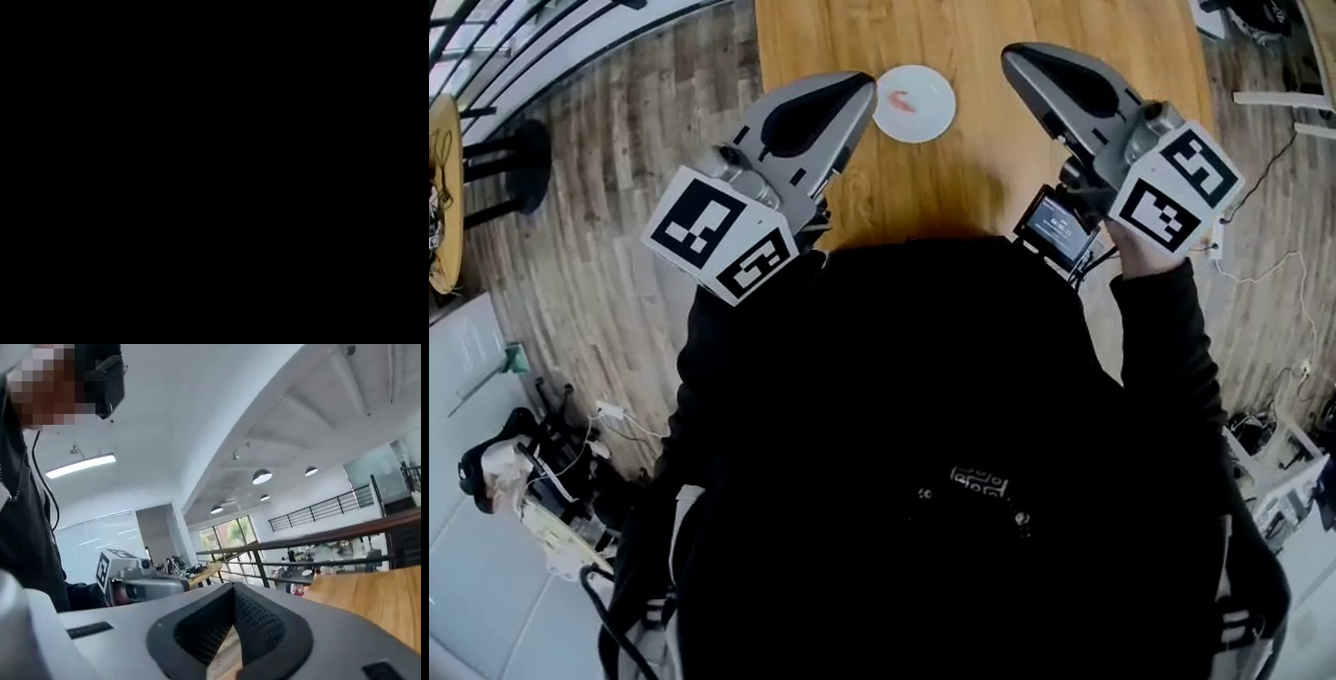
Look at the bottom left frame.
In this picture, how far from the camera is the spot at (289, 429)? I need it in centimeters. 315.5 centimeters
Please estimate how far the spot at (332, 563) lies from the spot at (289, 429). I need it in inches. 155.6 inches
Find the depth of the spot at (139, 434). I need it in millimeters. 2233 millimeters
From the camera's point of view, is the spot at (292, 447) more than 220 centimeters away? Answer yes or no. yes
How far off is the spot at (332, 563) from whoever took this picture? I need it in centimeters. 60.3 centimeters
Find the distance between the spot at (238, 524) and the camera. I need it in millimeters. 6899 millimeters
